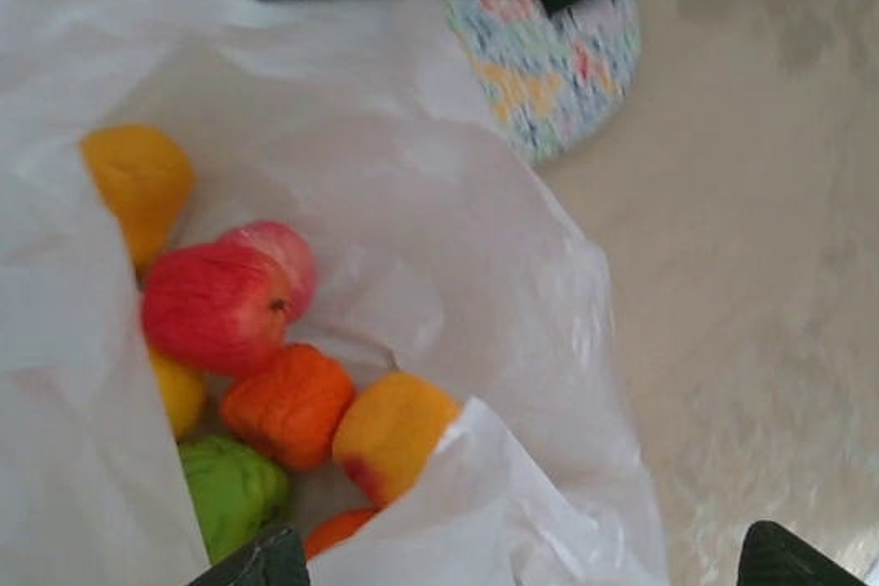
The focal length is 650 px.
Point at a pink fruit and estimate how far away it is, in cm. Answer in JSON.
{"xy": [272, 237], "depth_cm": 33.7}
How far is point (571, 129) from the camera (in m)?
0.42
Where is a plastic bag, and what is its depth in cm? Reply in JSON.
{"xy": [326, 116], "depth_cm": 41.3}
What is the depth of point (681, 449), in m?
0.36
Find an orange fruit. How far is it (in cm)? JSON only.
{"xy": [143, 174], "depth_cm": 34.4}
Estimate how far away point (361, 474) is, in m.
0.30
